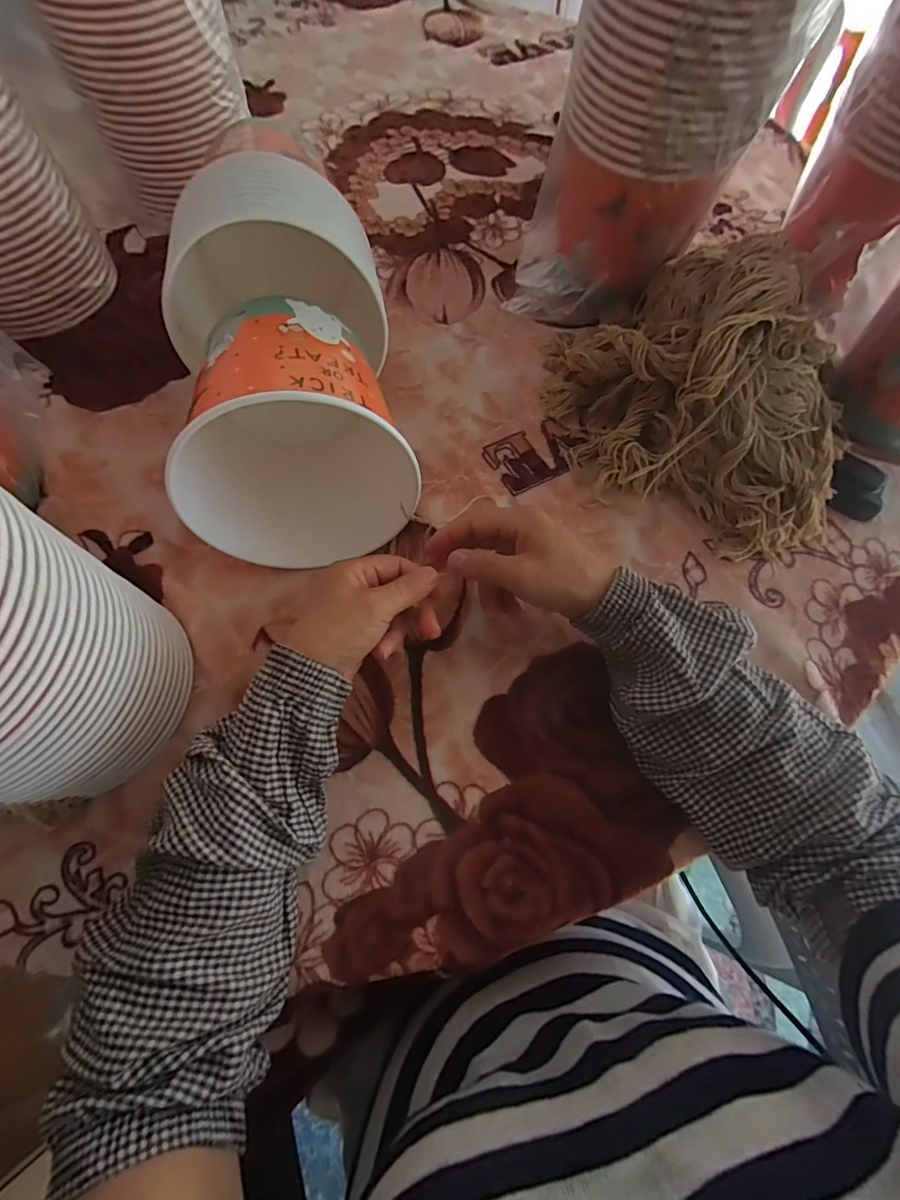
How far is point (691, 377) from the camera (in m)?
0.35
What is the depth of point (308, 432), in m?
0.29
